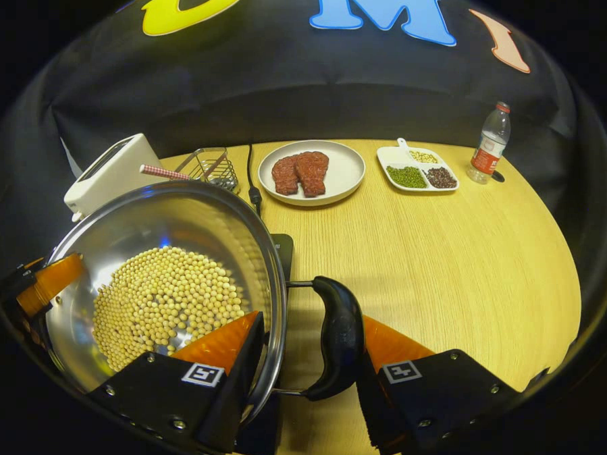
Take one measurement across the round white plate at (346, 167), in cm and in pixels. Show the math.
Actual span ≈ 20.7 cm
Opposite edges: (258, 173), (364, 173)
Apparent span = 364 − 258 = 106 px
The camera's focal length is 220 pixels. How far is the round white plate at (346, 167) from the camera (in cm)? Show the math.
Depth = focal length × actual span / apparent span = 220 × 20.7 / 106 = 43.0 cm
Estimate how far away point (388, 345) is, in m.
0.086
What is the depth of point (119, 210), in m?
0.174
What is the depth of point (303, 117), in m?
0.462
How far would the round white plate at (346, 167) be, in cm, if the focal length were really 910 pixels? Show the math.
Depth = focal length × actual span / apparent span = 910 × 20.7 / 106 = 177.7 cm
